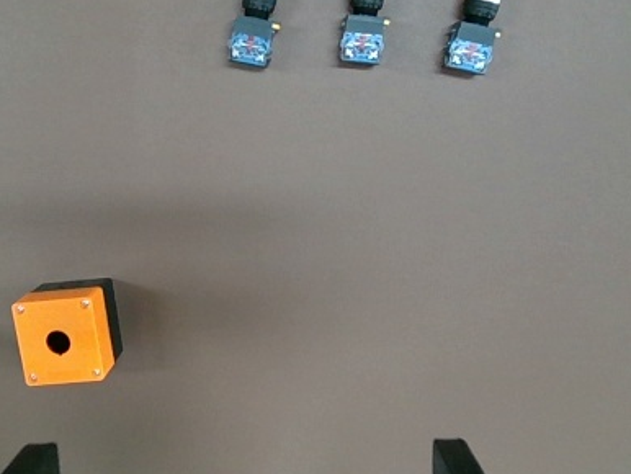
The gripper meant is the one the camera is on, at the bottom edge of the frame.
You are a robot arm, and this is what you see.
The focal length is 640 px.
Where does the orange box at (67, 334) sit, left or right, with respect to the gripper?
left
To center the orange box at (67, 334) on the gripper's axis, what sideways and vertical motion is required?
left: 17.9 cm; down: 8.4 cm
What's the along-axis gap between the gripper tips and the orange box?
38.5 cm
